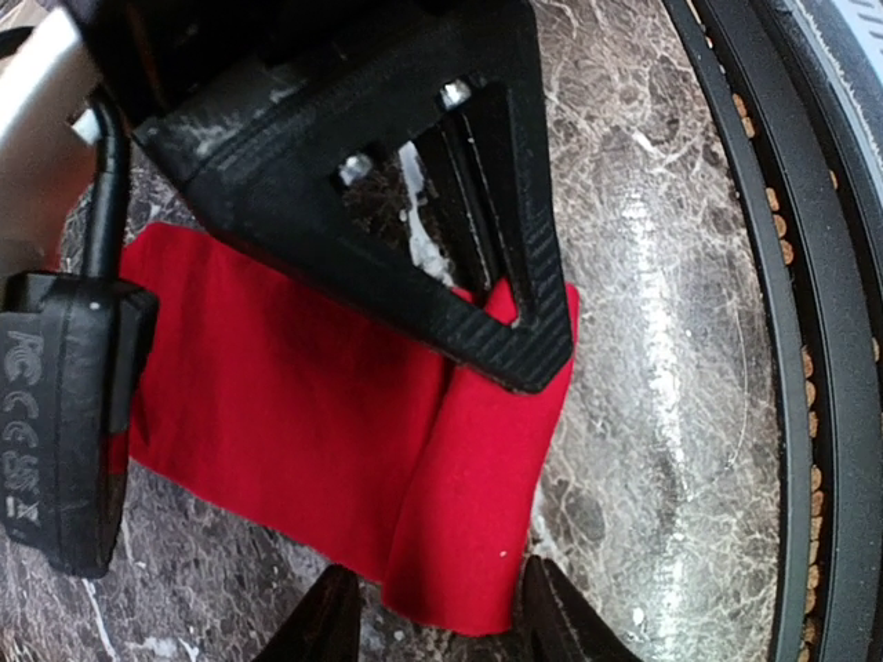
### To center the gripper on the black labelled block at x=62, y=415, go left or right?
To line up with the black labelled block at x=62, y=415, the gripper must shift left.

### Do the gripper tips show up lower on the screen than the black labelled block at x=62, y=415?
Yes.

